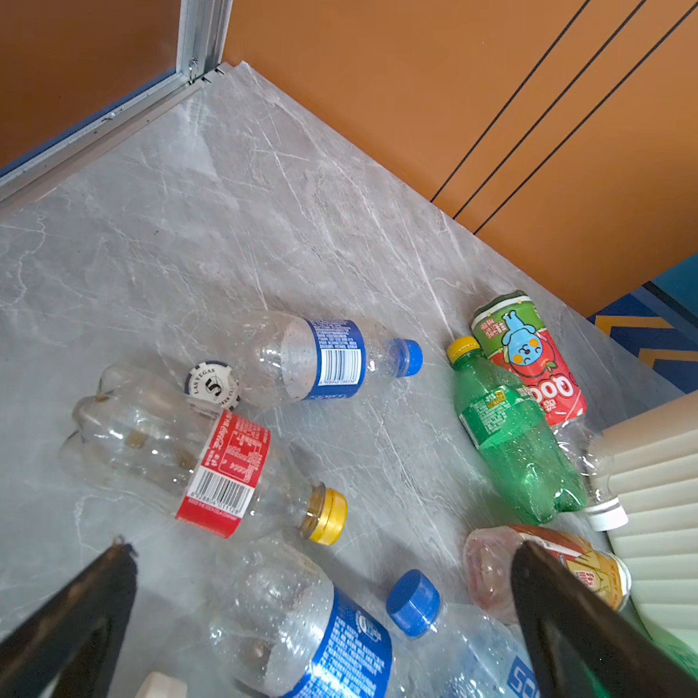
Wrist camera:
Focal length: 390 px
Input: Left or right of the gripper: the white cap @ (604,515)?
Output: right
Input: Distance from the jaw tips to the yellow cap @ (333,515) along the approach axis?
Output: 10.6 cm
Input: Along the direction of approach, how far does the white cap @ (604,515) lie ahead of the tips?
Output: 17.2 cm
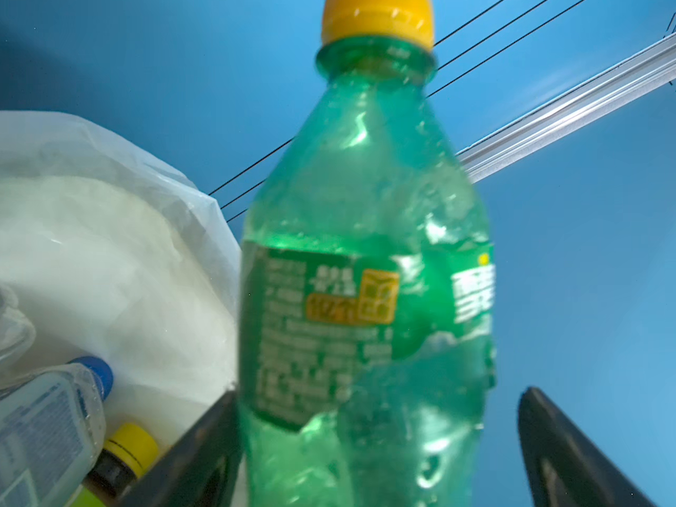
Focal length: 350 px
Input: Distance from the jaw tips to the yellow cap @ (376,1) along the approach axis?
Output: 4.2 cm
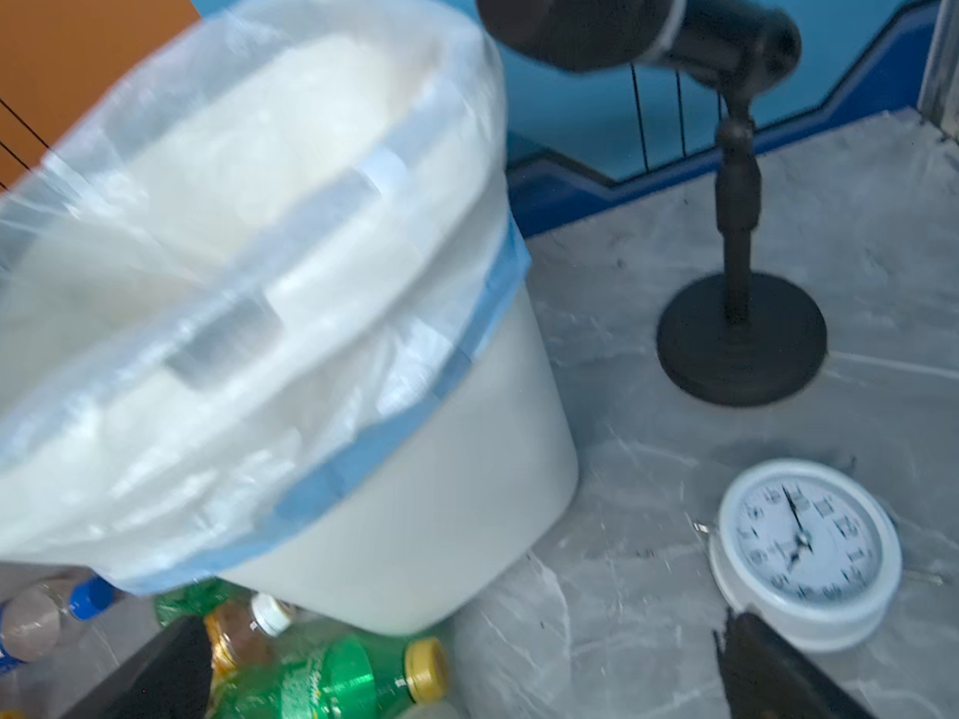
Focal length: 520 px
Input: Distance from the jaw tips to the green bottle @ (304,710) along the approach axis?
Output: 12.3 cm
